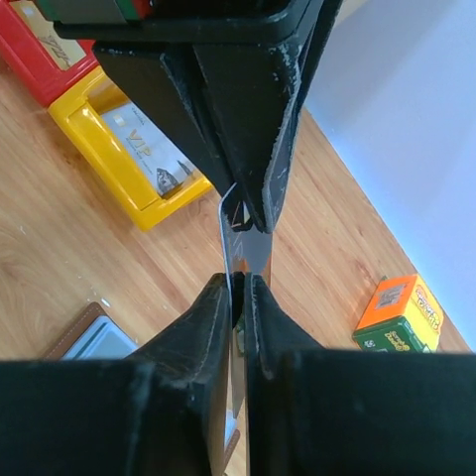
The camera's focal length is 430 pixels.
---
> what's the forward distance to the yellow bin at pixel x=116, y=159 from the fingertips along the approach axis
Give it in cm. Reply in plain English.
About 17.4 cm along the axis.
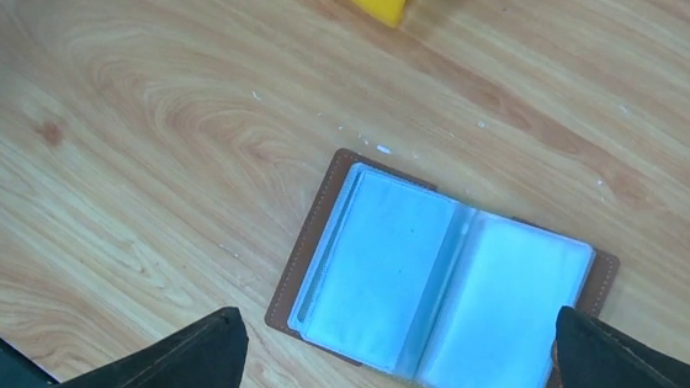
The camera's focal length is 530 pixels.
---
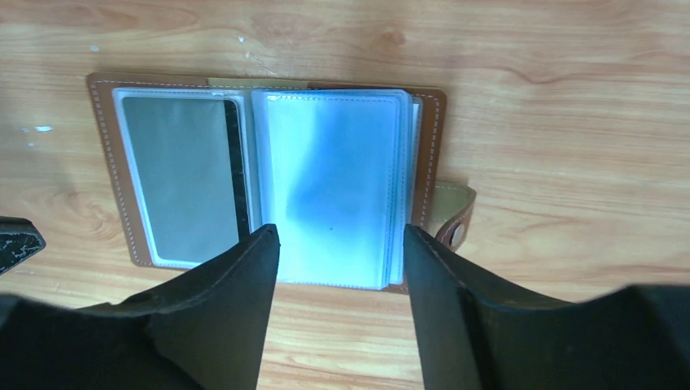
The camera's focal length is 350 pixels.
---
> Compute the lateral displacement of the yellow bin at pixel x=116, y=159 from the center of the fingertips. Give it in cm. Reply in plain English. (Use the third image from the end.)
Looks like 8.6 cm to the left.
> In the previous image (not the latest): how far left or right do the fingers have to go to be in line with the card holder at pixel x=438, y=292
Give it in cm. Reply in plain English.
For the card holder at pixel x=438, y=292: 2.5 cm to the right.
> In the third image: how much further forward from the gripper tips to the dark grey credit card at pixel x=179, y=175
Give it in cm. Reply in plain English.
The dark grey credit card at pixel x=179, y=175: 2.8 cm.
